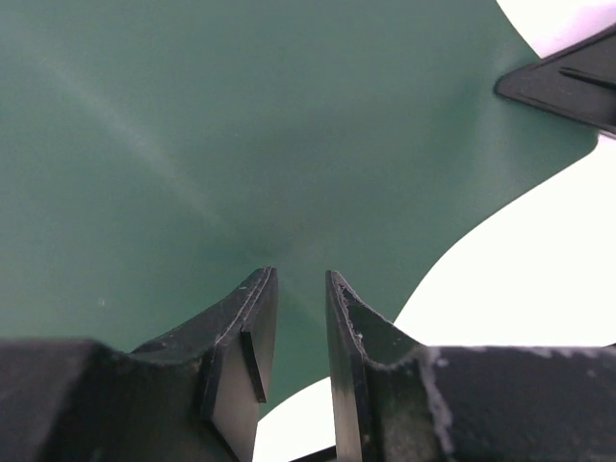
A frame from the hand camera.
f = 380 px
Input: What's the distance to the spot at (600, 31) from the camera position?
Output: 240 millimeters
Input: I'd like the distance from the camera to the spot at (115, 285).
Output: 238 millimeters
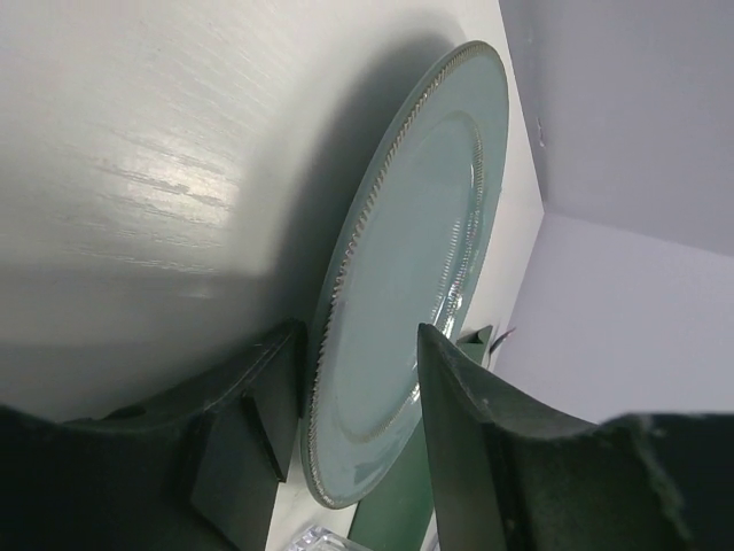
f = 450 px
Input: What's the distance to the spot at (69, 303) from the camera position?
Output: 82 millimeters
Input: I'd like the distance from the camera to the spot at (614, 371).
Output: 964 millimeters
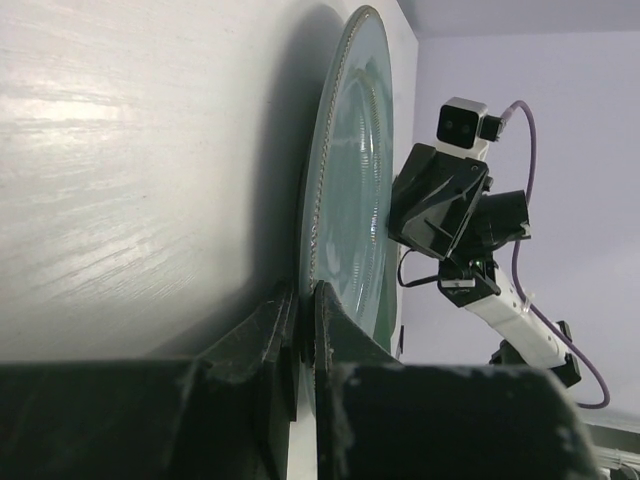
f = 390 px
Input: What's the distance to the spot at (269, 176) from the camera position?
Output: 157 millimeters
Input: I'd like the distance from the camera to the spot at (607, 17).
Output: 681 millimeters
